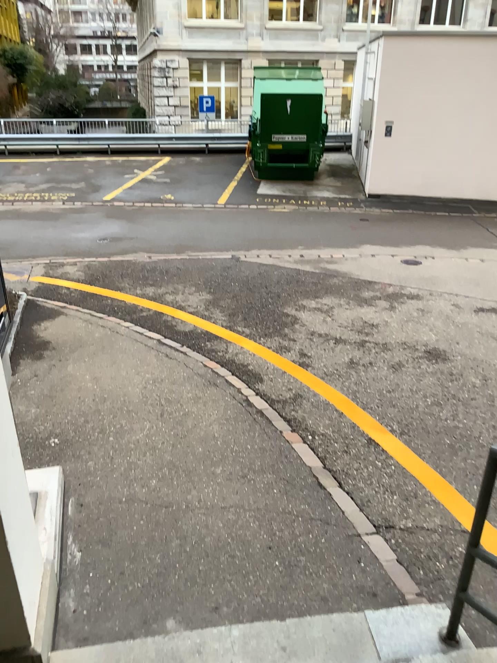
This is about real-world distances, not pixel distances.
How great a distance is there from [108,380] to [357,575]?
8.35ft

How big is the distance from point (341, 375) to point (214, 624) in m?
2.59

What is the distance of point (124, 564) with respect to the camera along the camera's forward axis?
2732 millimetres

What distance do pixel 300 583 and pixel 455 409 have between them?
2125 millimetres

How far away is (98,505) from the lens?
3107mm

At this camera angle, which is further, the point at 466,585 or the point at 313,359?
the point at 313,359

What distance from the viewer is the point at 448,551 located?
9.35ft

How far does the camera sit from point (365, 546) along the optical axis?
2.87 meters

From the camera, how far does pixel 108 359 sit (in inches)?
189

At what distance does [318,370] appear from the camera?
474 centimetres

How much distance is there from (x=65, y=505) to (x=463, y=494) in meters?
2.32

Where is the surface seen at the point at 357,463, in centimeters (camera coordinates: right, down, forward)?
(71, 90, 356)

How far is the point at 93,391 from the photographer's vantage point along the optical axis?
14.1 feet

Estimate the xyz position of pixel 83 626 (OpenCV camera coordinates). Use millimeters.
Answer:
(-717, 1317, 2400)

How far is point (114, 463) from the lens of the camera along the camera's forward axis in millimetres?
3459

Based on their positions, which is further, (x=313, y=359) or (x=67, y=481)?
(x=313, y=359)

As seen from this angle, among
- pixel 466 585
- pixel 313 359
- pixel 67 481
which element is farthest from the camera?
pixel 313 359

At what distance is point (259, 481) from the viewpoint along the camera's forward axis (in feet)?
11.0

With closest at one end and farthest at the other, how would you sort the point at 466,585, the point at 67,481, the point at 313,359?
the point at 466,585 → the point at 67,481 → the point at 313,359

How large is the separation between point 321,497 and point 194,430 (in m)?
1.06

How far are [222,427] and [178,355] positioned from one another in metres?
1.21

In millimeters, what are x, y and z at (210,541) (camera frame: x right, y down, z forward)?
(-198, 1138, 2891)
